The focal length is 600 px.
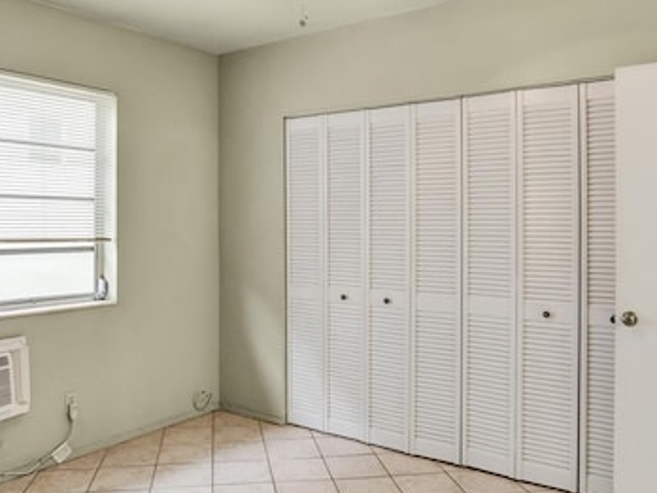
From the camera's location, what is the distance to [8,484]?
314cm

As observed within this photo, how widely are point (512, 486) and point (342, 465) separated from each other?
898 millimetres

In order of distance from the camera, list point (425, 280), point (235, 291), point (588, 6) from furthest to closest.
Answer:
point (235, 291)
point (425, 280)
point (588, 6)

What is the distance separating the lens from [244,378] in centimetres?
434

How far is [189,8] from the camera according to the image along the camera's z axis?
3.33 meters

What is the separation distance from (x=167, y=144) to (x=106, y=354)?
4.58ft

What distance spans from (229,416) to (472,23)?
3.02 meters

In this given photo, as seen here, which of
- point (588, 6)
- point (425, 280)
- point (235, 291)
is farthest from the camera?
point (235, 291)

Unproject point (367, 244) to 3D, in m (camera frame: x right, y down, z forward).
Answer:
(0.23, -0.02, 3.72)

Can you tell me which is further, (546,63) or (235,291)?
(235,291)

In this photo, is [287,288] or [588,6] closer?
[588,6]

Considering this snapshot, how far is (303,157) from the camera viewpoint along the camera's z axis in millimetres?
3970

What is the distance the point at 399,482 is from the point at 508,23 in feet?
8.10

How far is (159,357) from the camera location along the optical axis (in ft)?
13.1

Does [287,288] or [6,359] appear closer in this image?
[6,359]

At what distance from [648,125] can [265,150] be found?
2356mm

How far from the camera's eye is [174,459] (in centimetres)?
350

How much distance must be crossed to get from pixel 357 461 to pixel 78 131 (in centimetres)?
250

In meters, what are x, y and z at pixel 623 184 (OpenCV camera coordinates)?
(1.32, -0.29, 2.74)

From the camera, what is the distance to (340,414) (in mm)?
3893

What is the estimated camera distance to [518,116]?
10.3 feet

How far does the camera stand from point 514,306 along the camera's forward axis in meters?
3.22

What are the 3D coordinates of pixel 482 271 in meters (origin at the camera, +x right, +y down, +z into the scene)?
(0.83, 0.13, 3.31)
